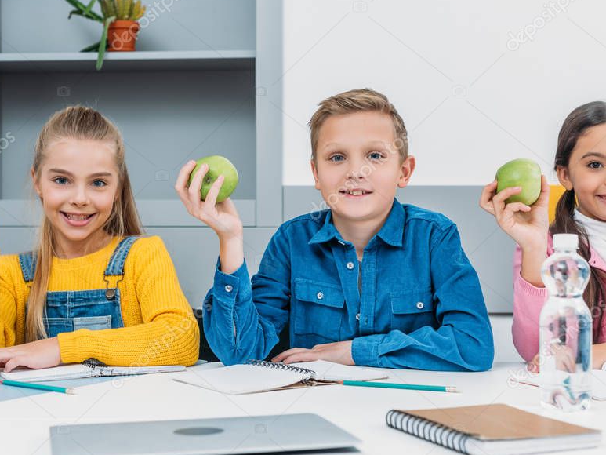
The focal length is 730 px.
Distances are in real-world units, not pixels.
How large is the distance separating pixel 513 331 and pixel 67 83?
1787mm

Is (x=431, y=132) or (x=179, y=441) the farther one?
(x=431, y=132)

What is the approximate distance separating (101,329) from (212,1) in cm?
137

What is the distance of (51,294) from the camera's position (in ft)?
5.33

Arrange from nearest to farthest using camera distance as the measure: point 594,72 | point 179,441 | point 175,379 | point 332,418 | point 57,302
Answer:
1. point 179,441
2. point 332,418
3. point 175,379
4. point 57,302
5. point 594,72

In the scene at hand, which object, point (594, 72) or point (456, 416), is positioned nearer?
point (456, 416)

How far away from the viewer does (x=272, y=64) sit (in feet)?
7.40

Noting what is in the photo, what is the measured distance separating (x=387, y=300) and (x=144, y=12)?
1.44 m

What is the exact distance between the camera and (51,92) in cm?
258

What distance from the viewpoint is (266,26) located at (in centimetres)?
226

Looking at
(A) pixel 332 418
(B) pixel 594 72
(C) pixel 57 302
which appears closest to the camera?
(A) pixel 332 418

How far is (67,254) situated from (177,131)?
92 cm

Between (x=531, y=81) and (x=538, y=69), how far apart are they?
4 cm

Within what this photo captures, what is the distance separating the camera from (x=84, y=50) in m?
2.34

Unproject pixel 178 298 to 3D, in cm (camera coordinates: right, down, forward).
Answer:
(-27, 15, 158)

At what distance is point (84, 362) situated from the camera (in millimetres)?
1370

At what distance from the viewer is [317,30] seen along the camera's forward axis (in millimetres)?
2262

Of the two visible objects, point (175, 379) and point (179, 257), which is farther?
point (179, 257)

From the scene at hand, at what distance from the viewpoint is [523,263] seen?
4.69 feet

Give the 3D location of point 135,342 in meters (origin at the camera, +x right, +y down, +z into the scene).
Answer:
(-0.32, 0.22, 1.42)

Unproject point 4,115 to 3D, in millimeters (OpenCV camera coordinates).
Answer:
(-1053, -394, 2603)

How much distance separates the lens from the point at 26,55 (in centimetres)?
232

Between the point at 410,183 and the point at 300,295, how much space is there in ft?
2.53
